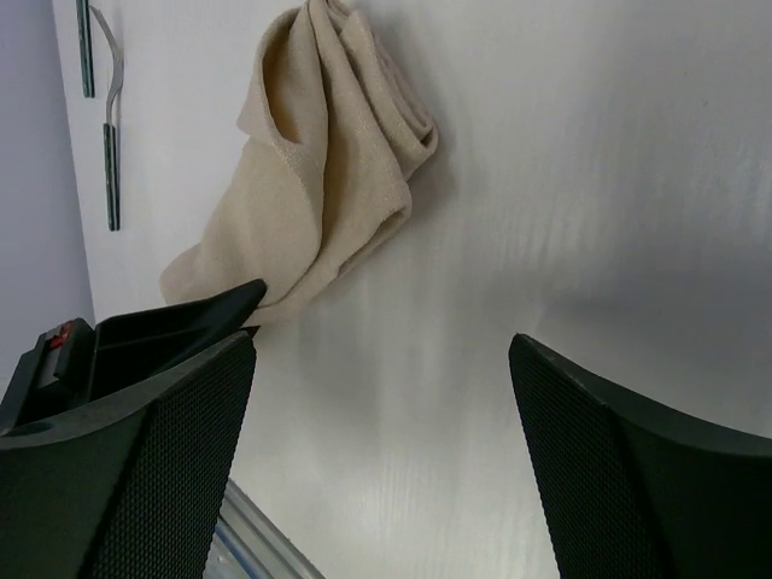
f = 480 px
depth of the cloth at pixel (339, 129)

18.7 cm

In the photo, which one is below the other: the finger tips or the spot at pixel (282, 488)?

the spot at pixel (282, 488)

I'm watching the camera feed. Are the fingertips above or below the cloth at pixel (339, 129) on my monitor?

below

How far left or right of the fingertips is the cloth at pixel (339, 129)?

1.9 cm left

